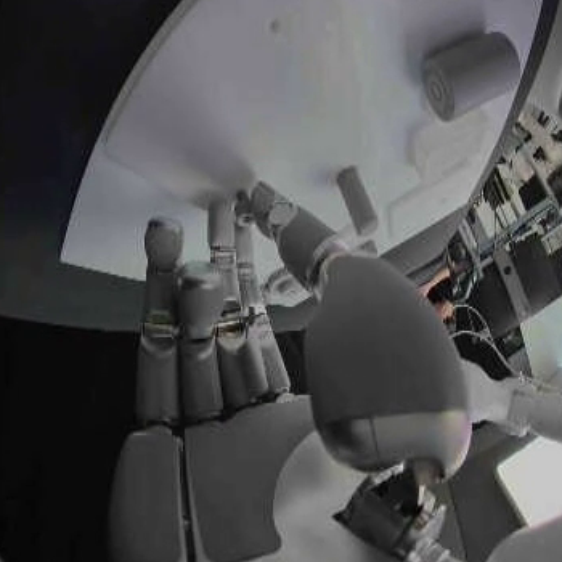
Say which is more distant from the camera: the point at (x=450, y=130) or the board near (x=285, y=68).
The point at (x=450, y=130).

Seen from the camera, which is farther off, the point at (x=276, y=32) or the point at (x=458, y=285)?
The point at (x=458, y=285).

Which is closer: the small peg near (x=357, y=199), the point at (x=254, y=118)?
The point at (x=254, y=118).

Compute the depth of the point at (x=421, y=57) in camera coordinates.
8.2cm.

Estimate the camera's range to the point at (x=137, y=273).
17.6cm.

